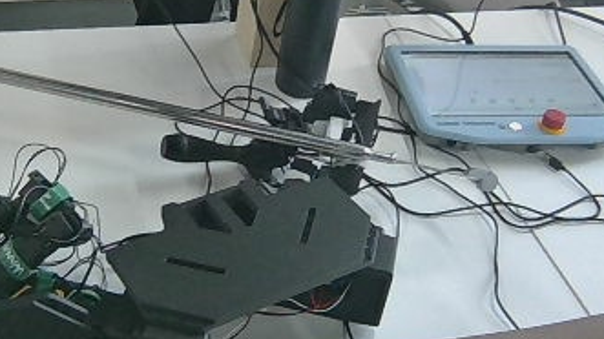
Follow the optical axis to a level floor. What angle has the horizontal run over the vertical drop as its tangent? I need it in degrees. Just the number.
46
